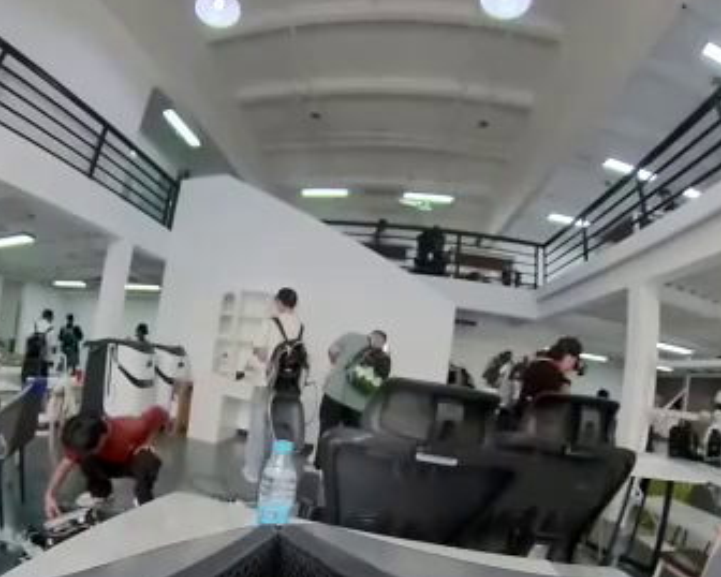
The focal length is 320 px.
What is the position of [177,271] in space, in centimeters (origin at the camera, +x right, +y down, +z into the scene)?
(-234.7, -31.5, 385.2)

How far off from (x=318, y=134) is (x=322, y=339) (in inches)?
178.55

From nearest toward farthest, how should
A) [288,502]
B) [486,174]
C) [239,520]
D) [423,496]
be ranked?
[288,502] < [239,520] < [423,496] < [486,174]

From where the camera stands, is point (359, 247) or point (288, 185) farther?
point (288, 185)

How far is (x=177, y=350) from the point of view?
10.814 ft

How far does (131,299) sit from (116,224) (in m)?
2.292

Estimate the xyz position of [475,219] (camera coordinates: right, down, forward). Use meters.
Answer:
(2.636, -1.605, 7.794)

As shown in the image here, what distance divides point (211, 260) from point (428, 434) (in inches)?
151.13

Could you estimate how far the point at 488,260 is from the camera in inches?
222.06

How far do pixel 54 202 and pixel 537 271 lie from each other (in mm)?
6592

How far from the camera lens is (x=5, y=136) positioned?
1722mm

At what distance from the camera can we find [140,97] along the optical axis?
3.574m

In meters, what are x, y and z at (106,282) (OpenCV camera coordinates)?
(-2.876, -0.219, 3.065)

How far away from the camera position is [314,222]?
161.60 inches

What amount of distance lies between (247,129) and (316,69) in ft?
6.134

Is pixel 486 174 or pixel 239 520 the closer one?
pixel 239 520

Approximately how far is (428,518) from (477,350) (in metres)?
4.773

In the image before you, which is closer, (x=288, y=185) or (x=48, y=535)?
(x=48, y=535)

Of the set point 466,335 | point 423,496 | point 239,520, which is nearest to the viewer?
point 239,520

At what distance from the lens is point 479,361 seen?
5.193 m

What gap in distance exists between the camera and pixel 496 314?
4991 millimetres

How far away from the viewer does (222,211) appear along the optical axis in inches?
160.88

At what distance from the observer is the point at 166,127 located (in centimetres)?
456.6
